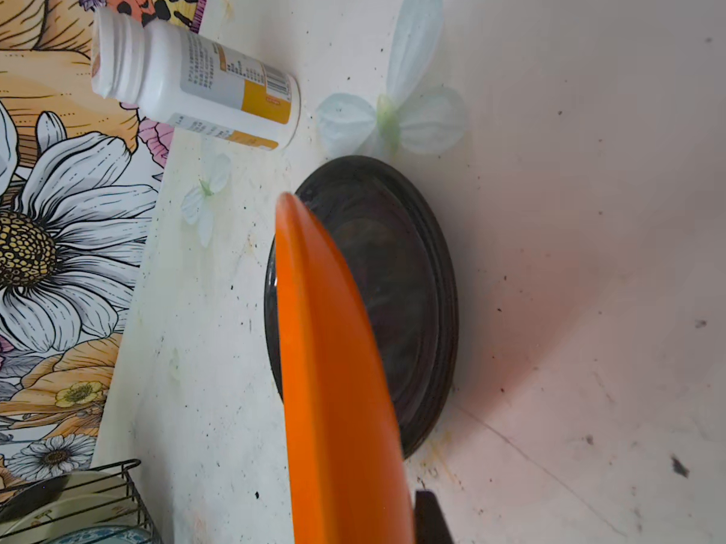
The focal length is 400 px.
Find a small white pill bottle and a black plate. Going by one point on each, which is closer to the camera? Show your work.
Small white pill bottle: pixel (195, 86), depth ≈ 22.1 cm
Black plate: pixel (376, 216), depth ≈ 19.5 cm
Compare the depths: 19.5 < 22.1
Closer: black plate
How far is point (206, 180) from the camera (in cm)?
37.8
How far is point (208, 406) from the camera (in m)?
0.37
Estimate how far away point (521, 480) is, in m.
0.16
